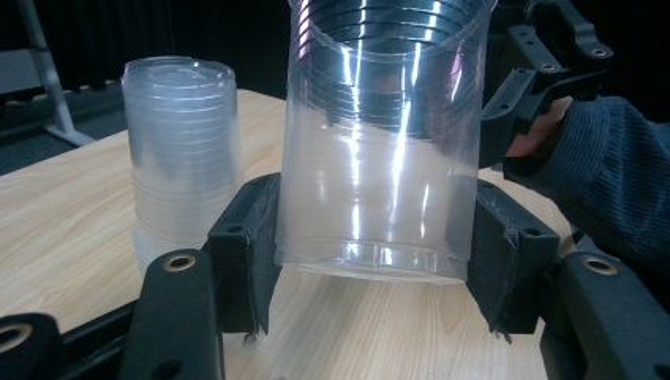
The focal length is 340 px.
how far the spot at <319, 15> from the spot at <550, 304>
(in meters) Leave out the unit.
0.086
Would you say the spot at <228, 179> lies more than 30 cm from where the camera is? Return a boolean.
false
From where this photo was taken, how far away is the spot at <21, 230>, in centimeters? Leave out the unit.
30.4
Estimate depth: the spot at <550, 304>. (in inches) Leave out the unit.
2.9
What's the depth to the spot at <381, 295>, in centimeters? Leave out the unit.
29.7
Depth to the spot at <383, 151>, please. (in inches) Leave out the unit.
3.2
